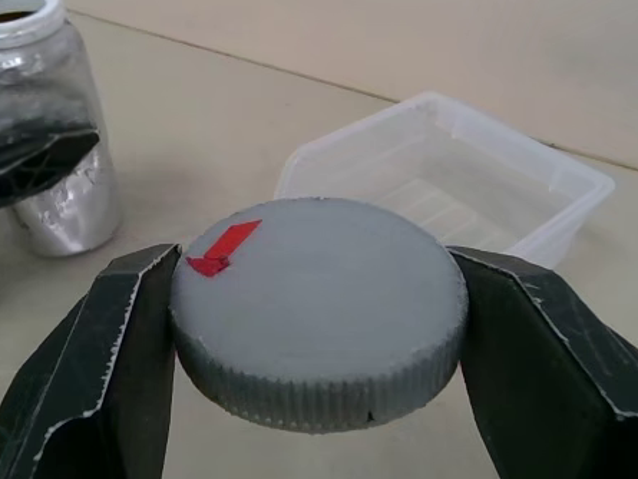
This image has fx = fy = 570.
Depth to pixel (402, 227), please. 4.1 inches
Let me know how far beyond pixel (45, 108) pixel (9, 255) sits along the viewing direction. 1.7 inches
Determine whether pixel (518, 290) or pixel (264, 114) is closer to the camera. pixel (518, 290)
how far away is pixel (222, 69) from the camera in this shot 15.6 inches
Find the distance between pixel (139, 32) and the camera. 17.3 inches
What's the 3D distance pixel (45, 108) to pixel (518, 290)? 7.8 inches
